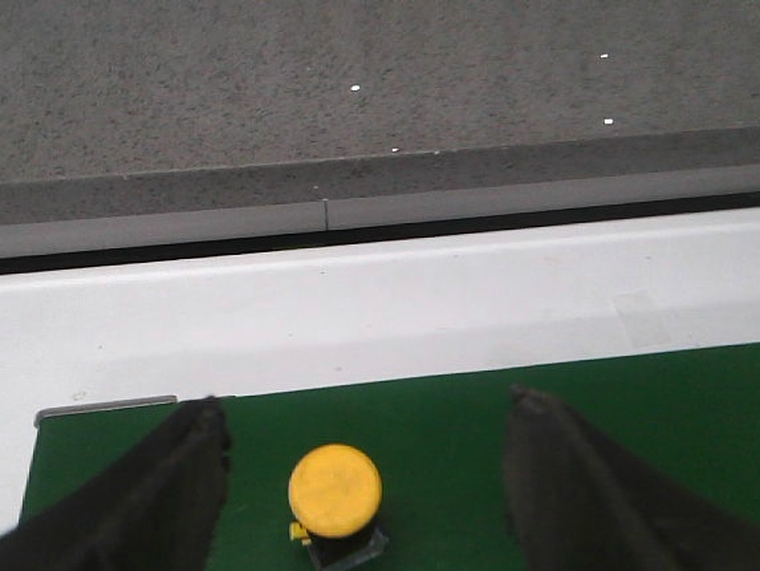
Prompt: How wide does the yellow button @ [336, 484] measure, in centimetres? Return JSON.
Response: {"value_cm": 4.1}

